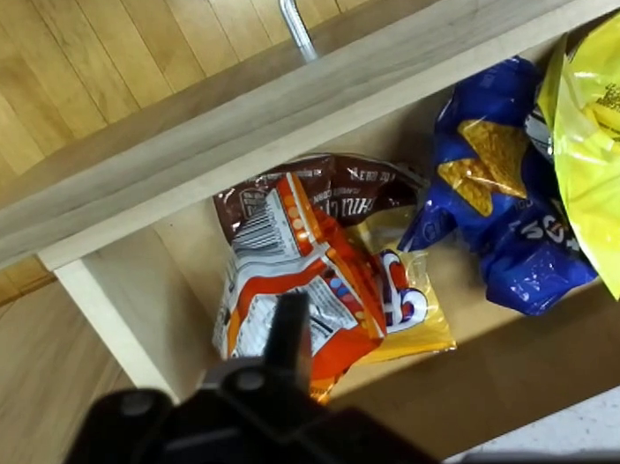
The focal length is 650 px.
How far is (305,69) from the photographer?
23.3 centimetres

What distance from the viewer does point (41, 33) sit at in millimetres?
980

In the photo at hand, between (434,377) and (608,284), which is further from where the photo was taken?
(434,377)

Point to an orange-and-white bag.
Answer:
[295,284]

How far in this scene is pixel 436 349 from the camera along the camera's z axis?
0.357m

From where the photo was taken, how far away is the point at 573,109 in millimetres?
280

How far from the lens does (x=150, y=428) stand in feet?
0.341

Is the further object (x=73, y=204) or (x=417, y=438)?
(x=417, y=438)

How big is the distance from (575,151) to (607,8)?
0.071m

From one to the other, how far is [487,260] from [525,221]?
0.029m

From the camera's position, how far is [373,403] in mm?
398

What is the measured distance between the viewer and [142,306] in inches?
12.18

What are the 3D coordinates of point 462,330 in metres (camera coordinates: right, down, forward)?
(0.092, 0.059, 0.381)

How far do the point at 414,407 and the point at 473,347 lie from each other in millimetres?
54

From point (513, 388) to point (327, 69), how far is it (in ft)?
0.833

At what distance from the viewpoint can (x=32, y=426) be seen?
59.5 cm

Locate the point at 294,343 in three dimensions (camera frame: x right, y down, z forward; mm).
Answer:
(-3, 23, 131)

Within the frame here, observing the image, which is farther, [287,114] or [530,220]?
[530,220]

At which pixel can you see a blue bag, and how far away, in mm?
[498,187], 295 mm
